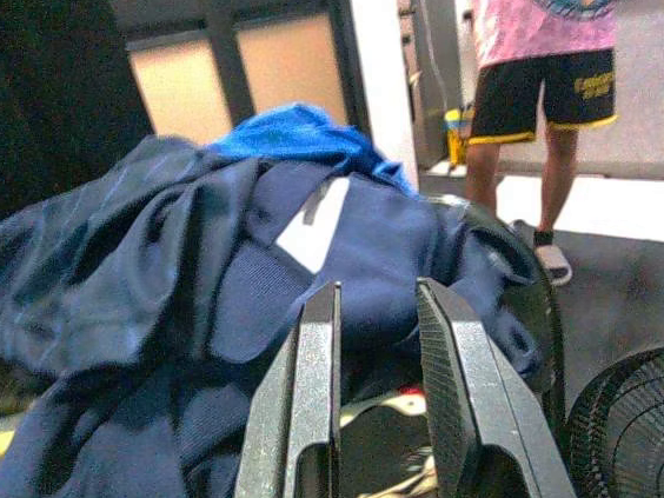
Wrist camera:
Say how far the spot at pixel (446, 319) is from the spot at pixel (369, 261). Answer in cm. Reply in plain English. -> As the crow flies, the spot at pixel (446, 319) to the spot at pixel (369, 261) is 13.5 cm.
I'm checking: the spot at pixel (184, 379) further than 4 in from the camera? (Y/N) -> Y
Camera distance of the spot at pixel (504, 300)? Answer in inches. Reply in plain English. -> In this image, the depth of the spot at pixel (504, 300) is roughly 10.1 in.
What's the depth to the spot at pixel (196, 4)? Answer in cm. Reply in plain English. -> The camera is separated from the spot at pixel (196, 4) by 88.3 cm.
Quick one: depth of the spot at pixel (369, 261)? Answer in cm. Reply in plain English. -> From the viewpoint of this photo, the spot at pixel (369, 261) is 22.5 cm away.
